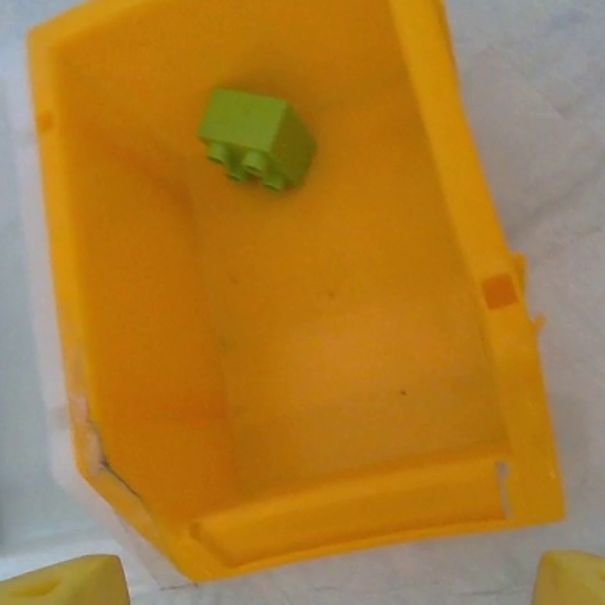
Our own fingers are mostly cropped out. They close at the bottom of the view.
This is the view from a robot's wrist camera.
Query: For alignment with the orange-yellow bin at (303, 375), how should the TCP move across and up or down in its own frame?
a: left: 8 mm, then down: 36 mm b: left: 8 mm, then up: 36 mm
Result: a
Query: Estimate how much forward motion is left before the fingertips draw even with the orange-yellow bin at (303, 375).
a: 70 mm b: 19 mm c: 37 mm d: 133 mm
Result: d
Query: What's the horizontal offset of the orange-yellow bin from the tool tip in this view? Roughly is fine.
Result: Left: 8 mm.
